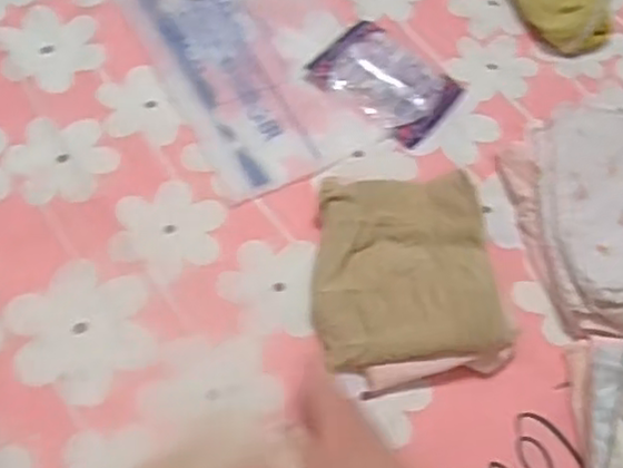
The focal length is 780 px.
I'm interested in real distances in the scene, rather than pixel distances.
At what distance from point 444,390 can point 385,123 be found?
211 mm

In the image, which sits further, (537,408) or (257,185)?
(257,185)

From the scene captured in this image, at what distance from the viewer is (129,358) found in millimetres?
532

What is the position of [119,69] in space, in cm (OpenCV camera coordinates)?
(-15.3, -13.2, 63.0)

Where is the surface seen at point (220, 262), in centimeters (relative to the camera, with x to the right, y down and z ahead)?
(-6.4, 2.0, 56.1)

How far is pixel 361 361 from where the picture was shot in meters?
0.517

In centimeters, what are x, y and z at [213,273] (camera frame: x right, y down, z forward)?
(-6.8, 2.7, 55.6)

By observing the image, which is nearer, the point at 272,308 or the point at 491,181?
the point at 272,308

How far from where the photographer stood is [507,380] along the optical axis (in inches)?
20.64

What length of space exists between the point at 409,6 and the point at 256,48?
14.4 centimetres

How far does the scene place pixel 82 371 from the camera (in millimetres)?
528

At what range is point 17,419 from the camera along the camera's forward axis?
1.693 ft

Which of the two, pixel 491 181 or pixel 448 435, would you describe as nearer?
pixel 448 435

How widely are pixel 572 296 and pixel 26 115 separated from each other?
429 mm

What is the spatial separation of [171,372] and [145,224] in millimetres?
111

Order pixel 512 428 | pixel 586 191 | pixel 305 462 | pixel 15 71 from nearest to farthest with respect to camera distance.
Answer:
pixel 305 462 → pixel 512 428 → pixel 586 191 → pixel 15 71

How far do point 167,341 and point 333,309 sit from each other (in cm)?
11.4

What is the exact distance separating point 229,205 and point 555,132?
0.845 ft

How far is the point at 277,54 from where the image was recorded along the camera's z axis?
2.085 ft

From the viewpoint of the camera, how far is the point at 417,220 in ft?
1.793

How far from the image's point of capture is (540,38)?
66.0 cm

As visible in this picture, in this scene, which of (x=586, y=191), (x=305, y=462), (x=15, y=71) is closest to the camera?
(x=305, y=462)

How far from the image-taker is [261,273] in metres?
0.557
